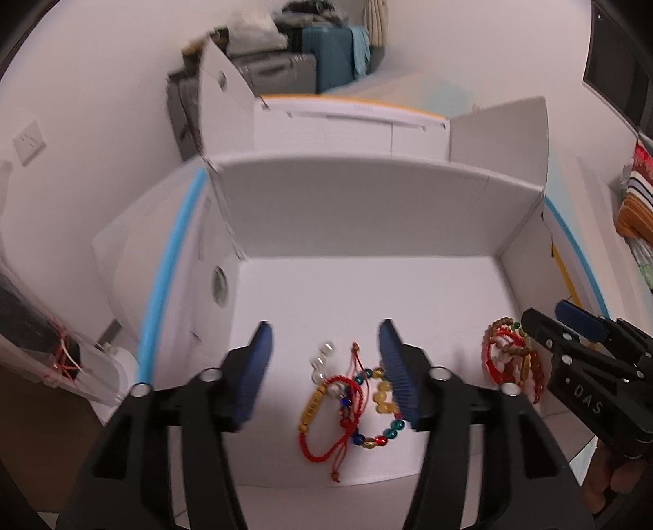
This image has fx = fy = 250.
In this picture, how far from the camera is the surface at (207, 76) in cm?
Somewhere near 14.1 cm.
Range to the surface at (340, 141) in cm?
The surface at (340, 141) sits about 36.4 cm away.
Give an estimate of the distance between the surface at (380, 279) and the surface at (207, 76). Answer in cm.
~24.9 cm
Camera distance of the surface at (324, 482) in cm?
The camera is 14.2 cm from the surface at (324, 482).
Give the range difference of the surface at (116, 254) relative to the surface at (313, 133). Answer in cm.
About -8.3 cm.
